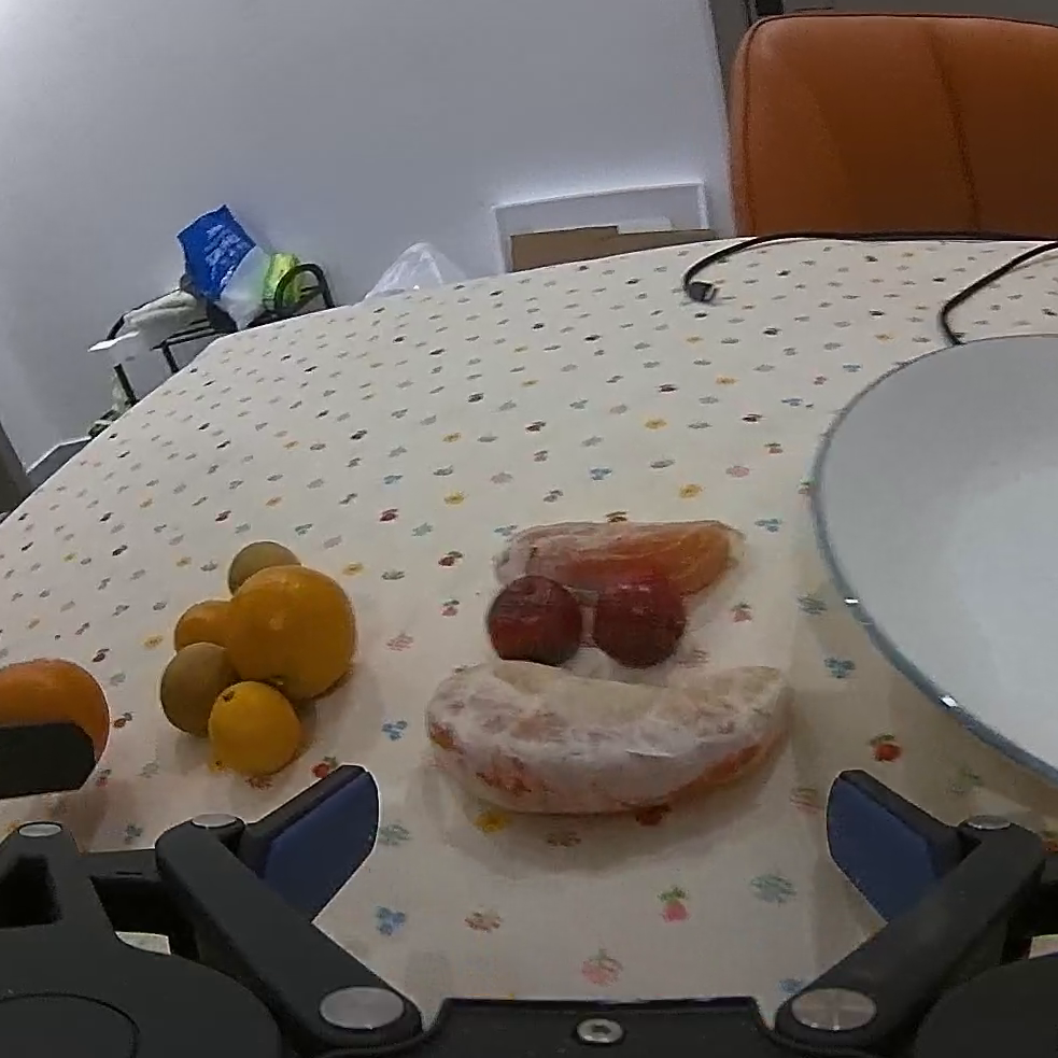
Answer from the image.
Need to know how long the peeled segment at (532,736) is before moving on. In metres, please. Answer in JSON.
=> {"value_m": 0.081}
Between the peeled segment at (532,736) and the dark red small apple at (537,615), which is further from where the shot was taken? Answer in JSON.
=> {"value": "dark red small apple"}
